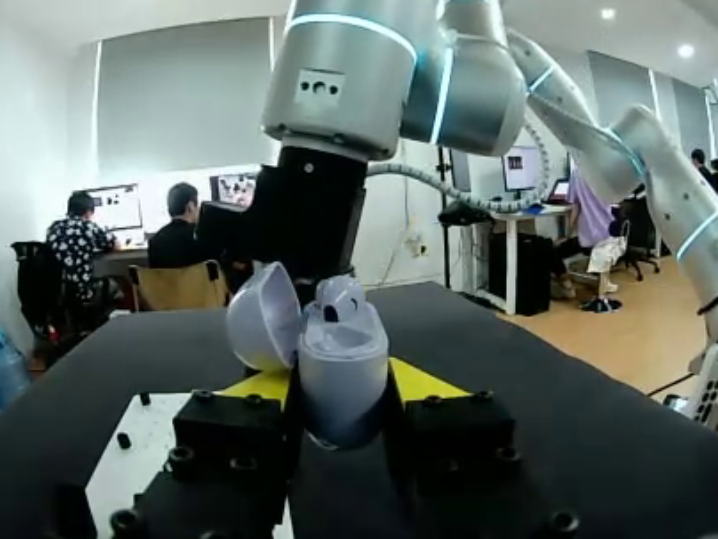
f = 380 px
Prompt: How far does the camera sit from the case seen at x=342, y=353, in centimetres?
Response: 9.8

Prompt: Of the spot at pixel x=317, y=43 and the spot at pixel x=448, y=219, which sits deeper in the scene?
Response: spot at pixel x=448, y=219

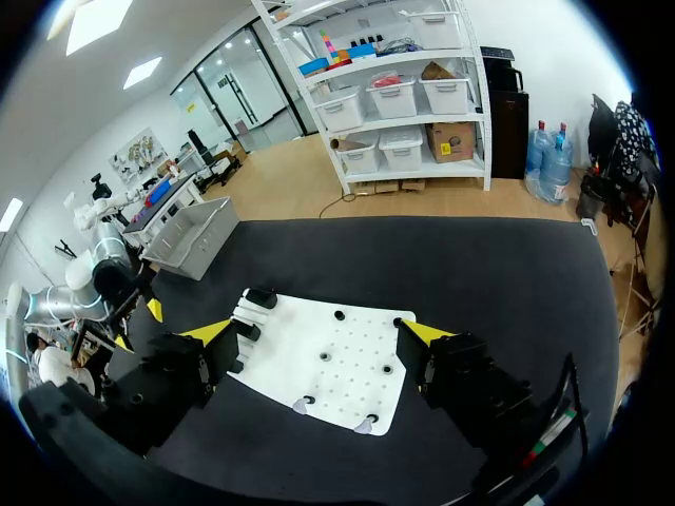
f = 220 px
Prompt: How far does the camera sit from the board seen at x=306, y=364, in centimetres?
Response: 26.2

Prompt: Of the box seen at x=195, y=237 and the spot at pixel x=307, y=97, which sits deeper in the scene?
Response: spot at pixel x=307, y=97

